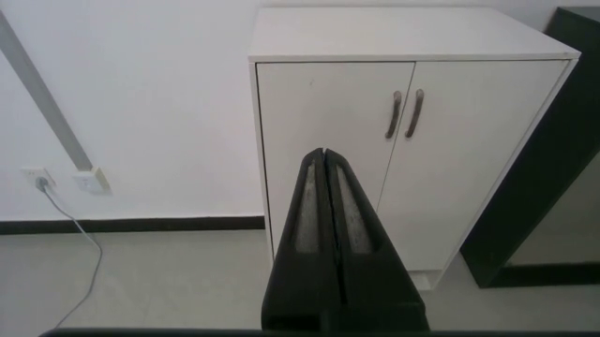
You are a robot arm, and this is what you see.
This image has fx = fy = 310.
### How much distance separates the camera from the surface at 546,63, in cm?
43.3 cm

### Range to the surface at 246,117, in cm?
75.6 cm

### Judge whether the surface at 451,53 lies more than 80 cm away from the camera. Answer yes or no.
no

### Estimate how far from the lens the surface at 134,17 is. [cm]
60.3 cm

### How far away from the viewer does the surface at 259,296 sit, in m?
0.887 m

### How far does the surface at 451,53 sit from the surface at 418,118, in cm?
10.5 cm

